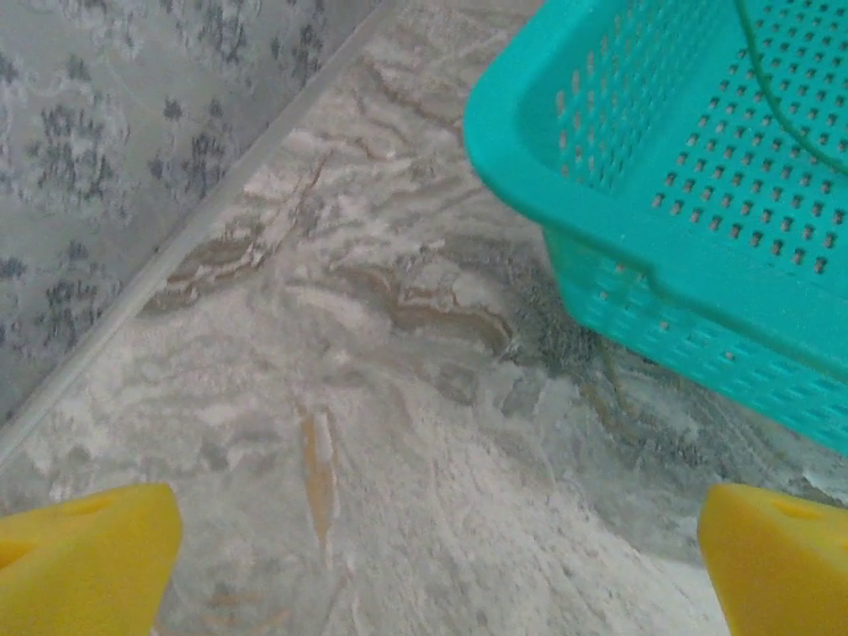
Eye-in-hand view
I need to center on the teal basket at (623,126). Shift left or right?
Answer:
Right.
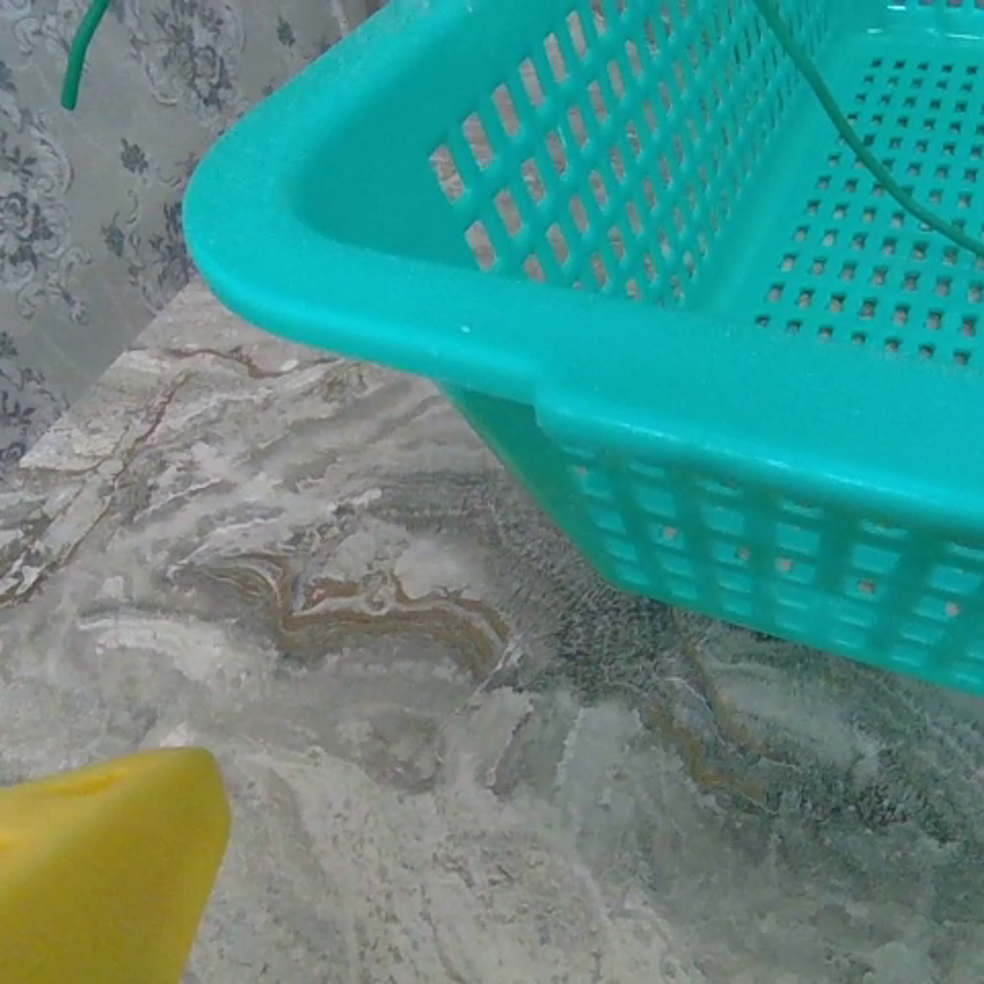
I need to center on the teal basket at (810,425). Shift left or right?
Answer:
Right.
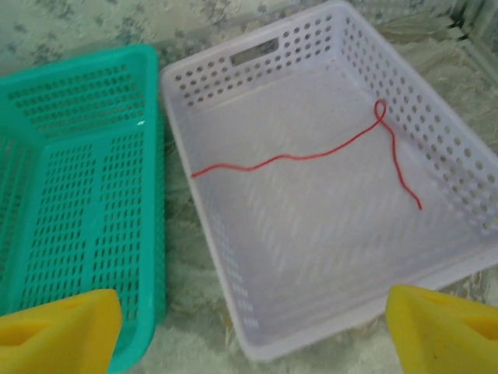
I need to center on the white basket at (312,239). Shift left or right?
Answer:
Right.
